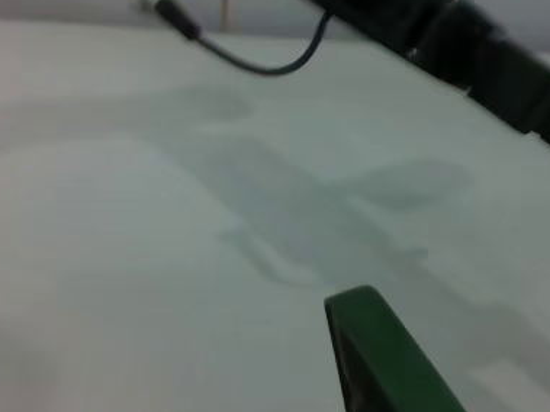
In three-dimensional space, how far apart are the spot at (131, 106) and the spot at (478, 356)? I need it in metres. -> 0.305 m
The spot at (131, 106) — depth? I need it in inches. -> 23.3 in
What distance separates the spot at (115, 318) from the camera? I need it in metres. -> 0.391 m
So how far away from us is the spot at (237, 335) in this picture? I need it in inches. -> 15.3 in
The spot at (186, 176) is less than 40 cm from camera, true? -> no
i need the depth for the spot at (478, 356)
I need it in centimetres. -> 39.1 cm
